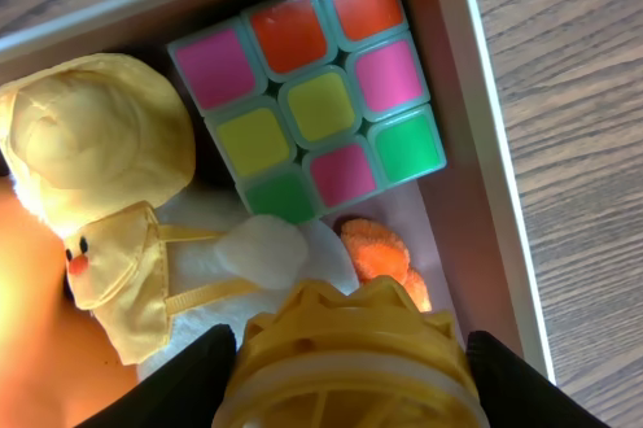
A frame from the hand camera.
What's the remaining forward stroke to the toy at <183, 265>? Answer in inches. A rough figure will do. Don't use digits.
One inch

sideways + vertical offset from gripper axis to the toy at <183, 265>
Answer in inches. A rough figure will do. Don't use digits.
Left two inches, up zero inches

